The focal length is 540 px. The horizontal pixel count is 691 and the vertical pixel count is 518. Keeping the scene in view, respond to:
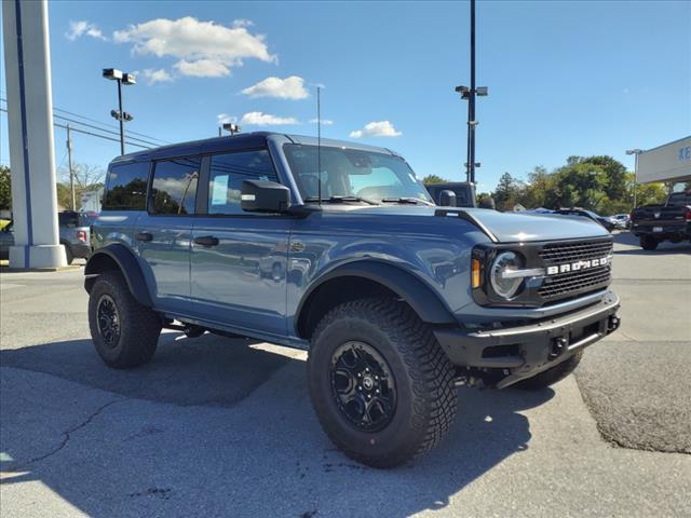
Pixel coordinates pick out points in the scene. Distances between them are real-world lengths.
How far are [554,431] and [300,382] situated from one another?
2.09 meters

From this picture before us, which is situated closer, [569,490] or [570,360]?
[569,490]

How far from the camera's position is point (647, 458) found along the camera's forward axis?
3.12m

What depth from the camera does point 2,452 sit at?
3.35 meters

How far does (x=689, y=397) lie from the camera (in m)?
4.06

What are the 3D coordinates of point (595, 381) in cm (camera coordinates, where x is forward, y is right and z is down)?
(453, 209, 103)

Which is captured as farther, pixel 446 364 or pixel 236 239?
pixel 236 239

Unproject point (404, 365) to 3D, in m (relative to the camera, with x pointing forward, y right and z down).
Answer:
(2.88, 0.31, 0.57)

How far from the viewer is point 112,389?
4.53 meters

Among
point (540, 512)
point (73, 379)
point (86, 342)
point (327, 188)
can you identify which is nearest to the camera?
point (540, 512)

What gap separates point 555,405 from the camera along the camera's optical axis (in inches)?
159

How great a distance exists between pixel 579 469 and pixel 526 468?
284mm

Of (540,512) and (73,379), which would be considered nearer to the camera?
(540,512)

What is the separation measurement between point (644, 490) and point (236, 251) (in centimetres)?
284

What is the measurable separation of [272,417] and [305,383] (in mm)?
794

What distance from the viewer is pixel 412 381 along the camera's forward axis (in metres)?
2.86

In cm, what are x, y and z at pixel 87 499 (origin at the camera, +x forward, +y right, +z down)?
(279, -133, 124)

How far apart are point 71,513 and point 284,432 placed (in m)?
1.35

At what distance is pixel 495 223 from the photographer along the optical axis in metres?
2.95

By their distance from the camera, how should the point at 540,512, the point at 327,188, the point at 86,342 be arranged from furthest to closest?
the point at 86,342 → the point at 327,188 → the point at 540,512

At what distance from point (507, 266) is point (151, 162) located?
3501mm

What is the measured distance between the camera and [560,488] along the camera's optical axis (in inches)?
111

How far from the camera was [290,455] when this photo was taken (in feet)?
10.7
